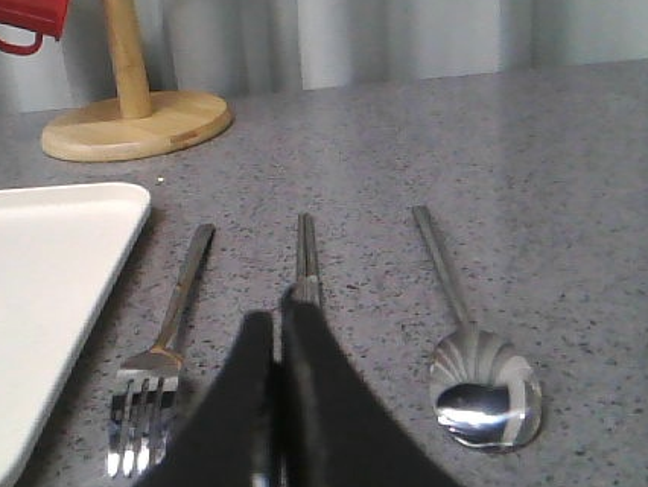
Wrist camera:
### how far is the oval-bowled spoon @ <479, 385> off the gripper line vertically in the hand cam
In the wrist camera image, the vertical offset of the oval-bowled spoon @ <479, 385> from the gripper's pointing line is 9.2 centimetres down.

### Robot, how far are your fingertips from the four-tined fork @ <160, 361>?
The separation between the fingertips and the four-tined fork @ <160, 361> measures 17.0 centimetres.

### I need to line up with the oval-bowled spoon @ <479, 385>. How far sideways?
The TCP must translate sideways to align with the oval-bowled spoon @ <479, 385>, by 6.8 centimetres right.

### In the approach direction, what's the distance between the fingertips and the oval-bowled spoon @ <479, 385>?
Along the tool axis, the oval-bowled spoon @ <479, 385> sits beyond the tool tip by 11.6 centimetres.

